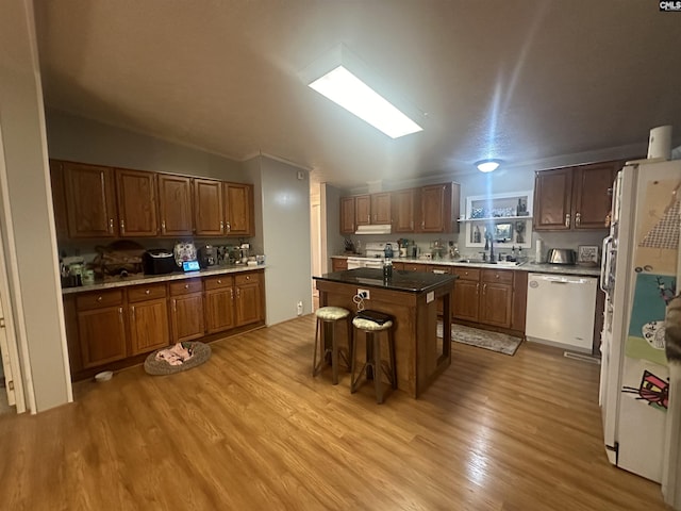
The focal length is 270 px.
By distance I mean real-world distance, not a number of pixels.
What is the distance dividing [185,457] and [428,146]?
390cm

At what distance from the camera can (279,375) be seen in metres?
2.80

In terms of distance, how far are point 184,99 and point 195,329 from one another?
262 cm

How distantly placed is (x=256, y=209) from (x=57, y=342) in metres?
2.66

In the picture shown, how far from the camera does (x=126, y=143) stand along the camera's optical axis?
3.36 meters

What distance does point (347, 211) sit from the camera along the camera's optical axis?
6.01 m

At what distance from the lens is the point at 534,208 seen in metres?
3.76

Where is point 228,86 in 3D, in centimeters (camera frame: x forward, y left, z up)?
(235, 97, 146)

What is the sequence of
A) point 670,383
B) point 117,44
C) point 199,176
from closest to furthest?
point 670,383
point 117,44
point 199,176

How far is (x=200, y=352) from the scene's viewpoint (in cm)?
325

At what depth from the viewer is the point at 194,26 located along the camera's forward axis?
1695 mm

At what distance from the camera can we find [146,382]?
2.67m

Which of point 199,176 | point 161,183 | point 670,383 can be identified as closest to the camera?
point 670,383

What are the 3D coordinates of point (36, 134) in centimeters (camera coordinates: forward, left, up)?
(212, 237, 94)

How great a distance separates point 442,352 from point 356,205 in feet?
11.8

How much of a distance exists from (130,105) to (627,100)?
14.9ft

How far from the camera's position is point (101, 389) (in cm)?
257

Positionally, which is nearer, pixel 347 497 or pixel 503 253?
pixel 347 497

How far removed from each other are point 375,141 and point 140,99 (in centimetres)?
253

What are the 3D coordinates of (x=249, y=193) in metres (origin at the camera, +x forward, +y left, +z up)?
(4.21, 1.41, 0.97)

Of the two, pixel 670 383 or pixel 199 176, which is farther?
pixel 199 176

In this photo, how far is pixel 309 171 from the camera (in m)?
4.85
